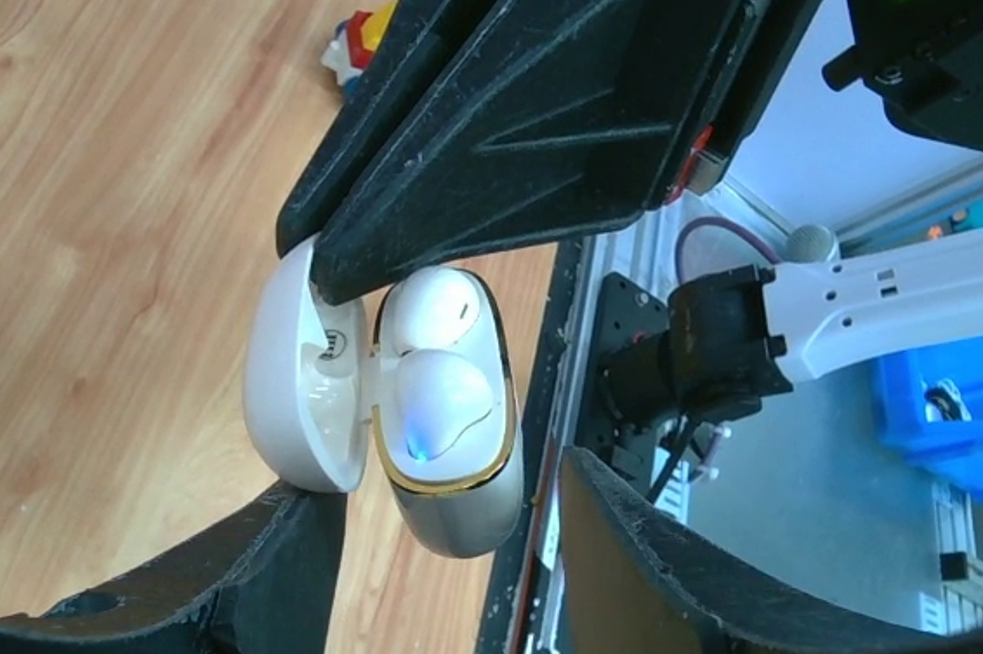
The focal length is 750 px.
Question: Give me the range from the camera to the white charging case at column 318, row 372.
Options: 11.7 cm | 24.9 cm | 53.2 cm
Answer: 11.7 cm

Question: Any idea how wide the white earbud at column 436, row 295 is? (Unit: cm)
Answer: 1.7 cm

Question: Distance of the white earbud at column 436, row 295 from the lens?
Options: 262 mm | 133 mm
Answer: 133 mm

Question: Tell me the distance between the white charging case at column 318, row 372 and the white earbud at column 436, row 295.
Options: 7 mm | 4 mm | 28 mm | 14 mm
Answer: 28 mm

